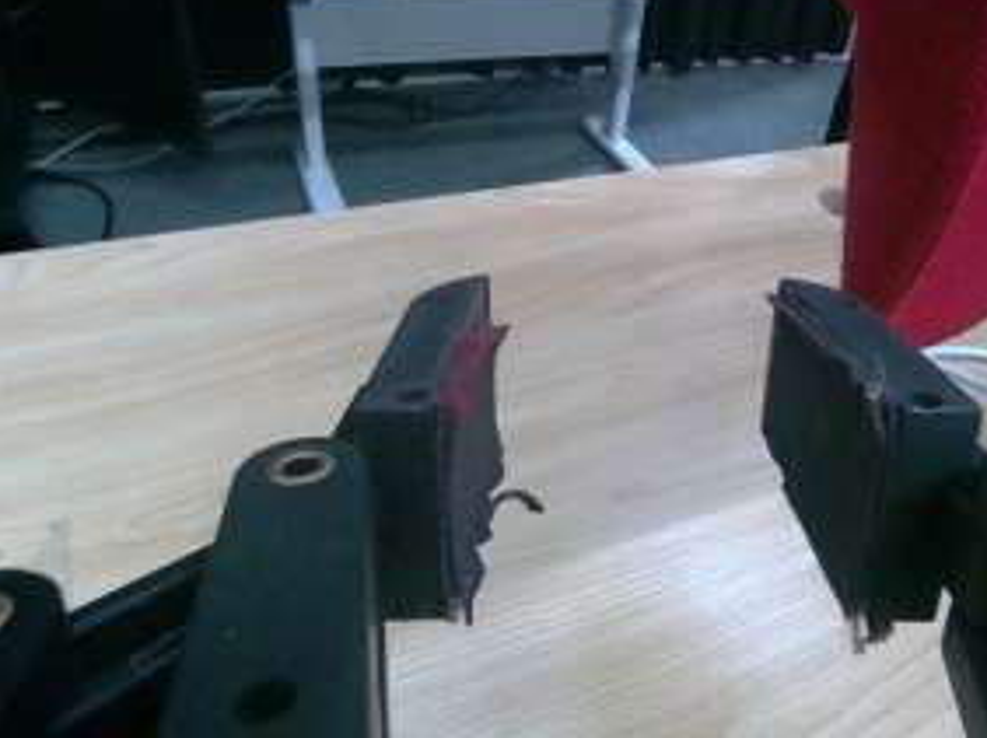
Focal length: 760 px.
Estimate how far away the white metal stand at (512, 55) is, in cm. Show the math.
Real size ≈ 74.3 cm
Opposite edges: (295, 55), (635, 55)
Size in the image = 635 - 295 = 340 px
Distance from the camera = focal length * real size / size in the image = 760 * 74.3 / 340 = 166.1 cm
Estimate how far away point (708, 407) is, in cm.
33.8
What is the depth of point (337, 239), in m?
0.421
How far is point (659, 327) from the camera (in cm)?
38.3
